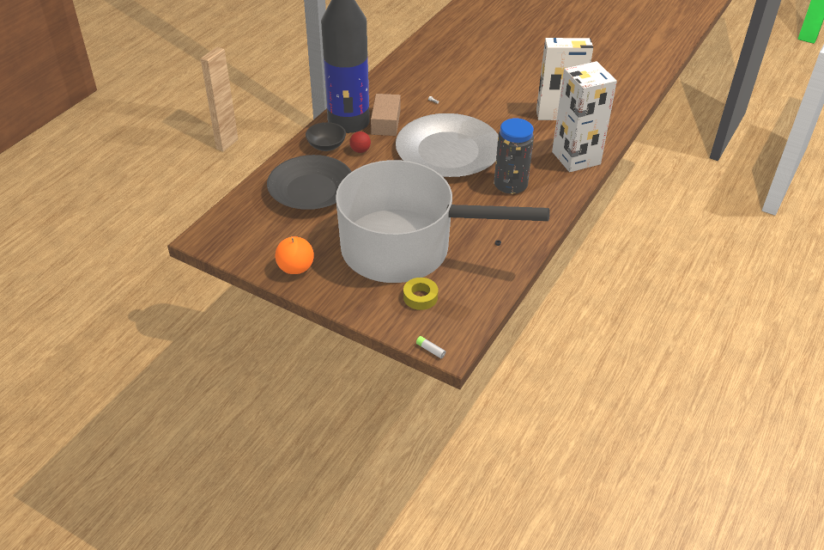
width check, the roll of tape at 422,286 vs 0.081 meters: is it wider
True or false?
False
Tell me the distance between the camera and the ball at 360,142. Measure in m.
1.80 meters
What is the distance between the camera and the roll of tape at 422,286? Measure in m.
1.55 meters
